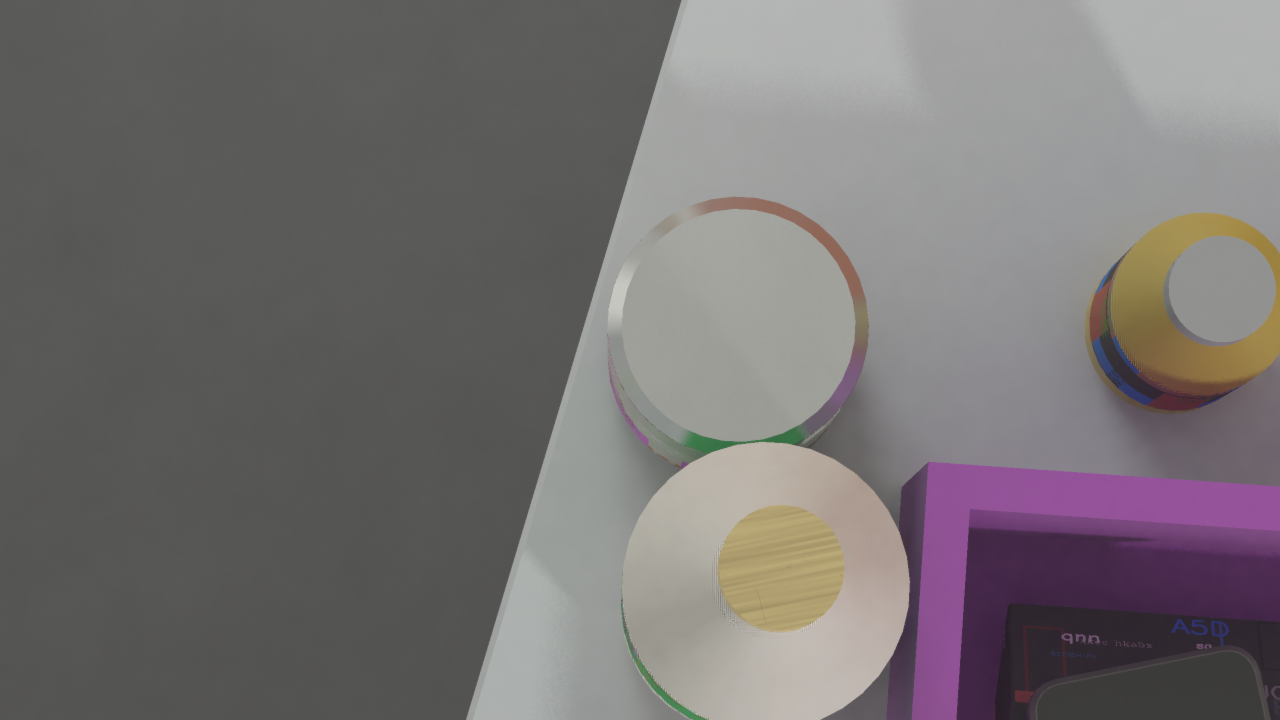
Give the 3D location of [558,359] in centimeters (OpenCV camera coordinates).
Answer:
(-3.6, 0.0, 201.3)

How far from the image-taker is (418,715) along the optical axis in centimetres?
199.9

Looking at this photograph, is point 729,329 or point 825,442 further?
point 825,442

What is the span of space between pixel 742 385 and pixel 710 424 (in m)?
0.014

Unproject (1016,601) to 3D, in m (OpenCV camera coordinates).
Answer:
(0.115, 0.073, 1.378)

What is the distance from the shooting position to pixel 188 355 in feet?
6.603

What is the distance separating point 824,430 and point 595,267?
2.238ft

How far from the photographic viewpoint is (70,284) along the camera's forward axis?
6.611 feet

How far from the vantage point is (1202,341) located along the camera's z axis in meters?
1.272

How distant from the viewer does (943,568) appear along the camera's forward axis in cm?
126.2

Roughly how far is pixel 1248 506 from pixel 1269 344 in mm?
56

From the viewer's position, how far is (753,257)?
1279 mm

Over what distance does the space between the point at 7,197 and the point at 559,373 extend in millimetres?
258

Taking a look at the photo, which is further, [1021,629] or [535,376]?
[535,376]

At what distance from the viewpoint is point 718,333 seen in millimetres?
1277

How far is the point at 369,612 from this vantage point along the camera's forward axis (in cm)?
200.3

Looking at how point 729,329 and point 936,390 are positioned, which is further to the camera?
point 936,390
